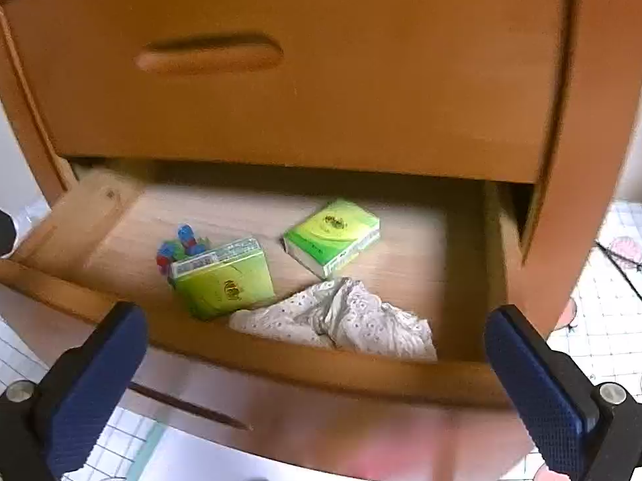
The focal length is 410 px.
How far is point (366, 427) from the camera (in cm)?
15.0
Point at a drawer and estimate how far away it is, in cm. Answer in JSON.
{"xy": [376, 34], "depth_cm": 18.5}
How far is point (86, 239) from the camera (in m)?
0.340
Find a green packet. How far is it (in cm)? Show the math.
Location: (226, 279)
Opposite edges: (180, 296), (267, 265)
Apparent size = sqrt((267 - 180)^2 + (296 - 265)^2) = 92 px
Real size ≈ 6.4 cm
Distance = focal length * real size / apparent size = 410 * 6.4 / 92 = 28.5 cm
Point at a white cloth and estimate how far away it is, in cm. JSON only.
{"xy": [336, 312], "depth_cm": 23.3}
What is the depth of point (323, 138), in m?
0.230
